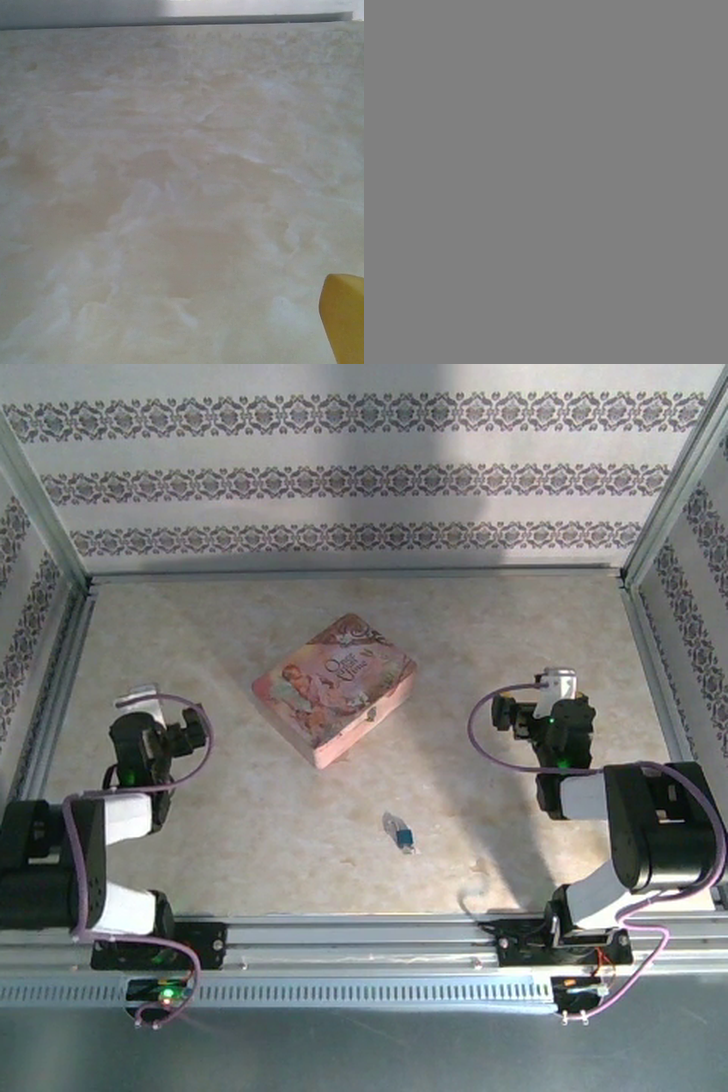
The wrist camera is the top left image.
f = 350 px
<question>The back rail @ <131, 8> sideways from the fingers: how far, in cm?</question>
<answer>1.9 cm to the left</answer>
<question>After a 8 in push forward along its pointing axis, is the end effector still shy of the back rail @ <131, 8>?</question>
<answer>yep</answer>
